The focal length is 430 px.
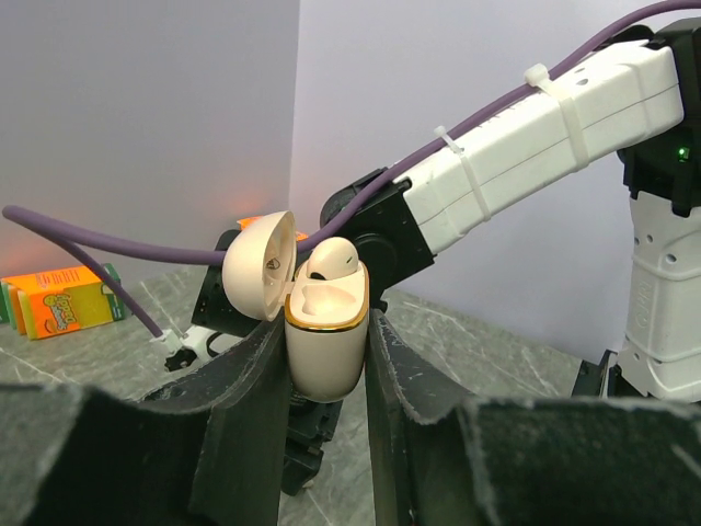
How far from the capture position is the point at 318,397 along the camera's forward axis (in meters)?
0.12

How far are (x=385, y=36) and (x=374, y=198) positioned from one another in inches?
24.57

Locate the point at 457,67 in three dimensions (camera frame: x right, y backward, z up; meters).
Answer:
(0.181, -0.715, 0.333)

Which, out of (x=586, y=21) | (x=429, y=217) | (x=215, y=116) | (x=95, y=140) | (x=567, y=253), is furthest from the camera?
(x=215, y=116)

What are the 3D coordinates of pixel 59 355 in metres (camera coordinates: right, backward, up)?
(-0.390, -0.571, -0.121)

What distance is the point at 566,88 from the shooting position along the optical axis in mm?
265

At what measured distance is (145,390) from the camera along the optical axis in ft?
1.74

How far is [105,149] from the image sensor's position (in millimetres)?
657

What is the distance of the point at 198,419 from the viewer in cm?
5.5

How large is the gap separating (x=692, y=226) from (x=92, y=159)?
0.74 metres

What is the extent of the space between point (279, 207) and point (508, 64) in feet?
1.86

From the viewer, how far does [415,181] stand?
26.7 centimetres

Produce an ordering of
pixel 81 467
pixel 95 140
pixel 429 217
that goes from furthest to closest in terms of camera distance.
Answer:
pixel 95 140 → pixel 429 217 → pixel 81 467

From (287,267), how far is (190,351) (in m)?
0.25

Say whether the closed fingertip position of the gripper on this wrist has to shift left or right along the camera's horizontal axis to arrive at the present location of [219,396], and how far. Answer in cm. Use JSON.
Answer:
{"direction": "left", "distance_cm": 1.7}

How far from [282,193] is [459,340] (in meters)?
0.54

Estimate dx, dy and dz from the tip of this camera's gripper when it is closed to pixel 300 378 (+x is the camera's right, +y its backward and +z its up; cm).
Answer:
(-0.7, 3.5, -1.2)

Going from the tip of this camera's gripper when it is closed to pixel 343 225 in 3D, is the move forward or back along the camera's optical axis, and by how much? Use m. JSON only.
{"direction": "forward", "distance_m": 0.116}

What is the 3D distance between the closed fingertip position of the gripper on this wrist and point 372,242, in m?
0.12

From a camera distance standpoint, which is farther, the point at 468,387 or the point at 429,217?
the point at 468,387

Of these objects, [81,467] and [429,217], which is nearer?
[81,467]

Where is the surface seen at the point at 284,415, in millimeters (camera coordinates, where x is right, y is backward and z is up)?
(-19, -122, -43)

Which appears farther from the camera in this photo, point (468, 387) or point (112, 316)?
point (112, 316)

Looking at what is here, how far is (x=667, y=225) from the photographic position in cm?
31.5

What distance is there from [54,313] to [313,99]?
615 mm

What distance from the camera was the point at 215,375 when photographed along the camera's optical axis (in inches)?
3.41

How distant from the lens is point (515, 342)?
0.72 metres
